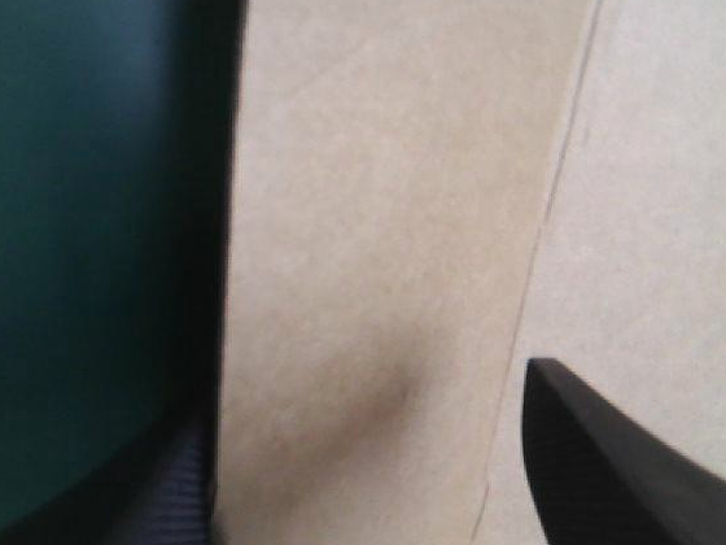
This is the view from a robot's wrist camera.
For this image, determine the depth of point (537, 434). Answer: Looks like 11.0 cm.
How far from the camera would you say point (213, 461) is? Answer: Close to 10.3 cm.
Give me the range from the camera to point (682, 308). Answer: It's 19.8 cm away.
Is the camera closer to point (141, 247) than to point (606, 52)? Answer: yes
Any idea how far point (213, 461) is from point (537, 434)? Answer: Roughly 5.4 cm in a straight line.
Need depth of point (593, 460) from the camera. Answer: It's 8.7 cm away.
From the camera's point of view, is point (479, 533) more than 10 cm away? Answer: yes
